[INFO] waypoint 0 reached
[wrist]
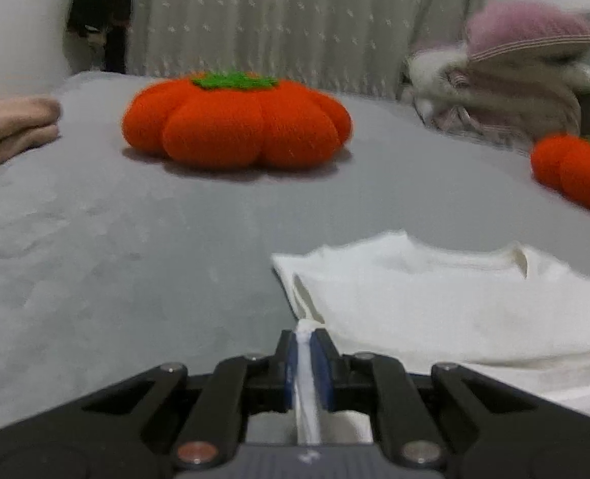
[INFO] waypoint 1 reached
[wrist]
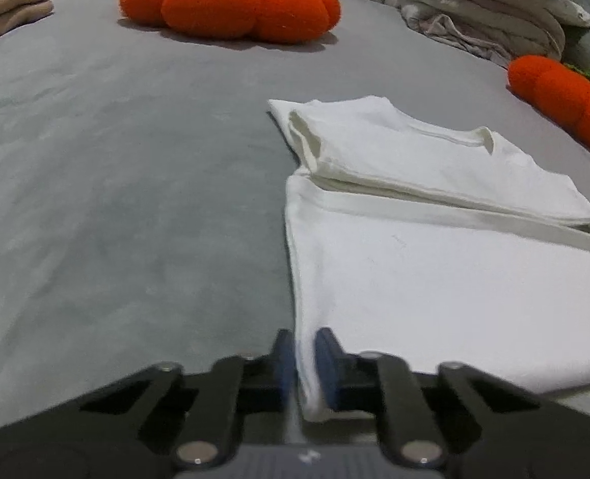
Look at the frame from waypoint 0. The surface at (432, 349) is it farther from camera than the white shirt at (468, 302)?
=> no
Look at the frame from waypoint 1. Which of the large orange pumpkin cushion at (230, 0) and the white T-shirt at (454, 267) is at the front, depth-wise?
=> the white T-shirt
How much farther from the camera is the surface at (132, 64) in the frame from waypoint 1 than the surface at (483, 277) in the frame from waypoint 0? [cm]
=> 4.9 cm
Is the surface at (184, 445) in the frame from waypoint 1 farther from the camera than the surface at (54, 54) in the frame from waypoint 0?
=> no
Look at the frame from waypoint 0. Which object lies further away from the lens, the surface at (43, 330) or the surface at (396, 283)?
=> the surface at (396, 283)
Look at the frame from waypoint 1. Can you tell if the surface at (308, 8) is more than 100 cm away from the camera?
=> no
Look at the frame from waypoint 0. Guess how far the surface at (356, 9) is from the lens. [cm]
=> roughly 208.6 cm
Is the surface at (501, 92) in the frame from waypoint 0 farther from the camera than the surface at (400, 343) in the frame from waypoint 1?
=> yes
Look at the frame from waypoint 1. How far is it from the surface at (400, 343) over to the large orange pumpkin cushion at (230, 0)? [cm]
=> roughly 48.3 cm
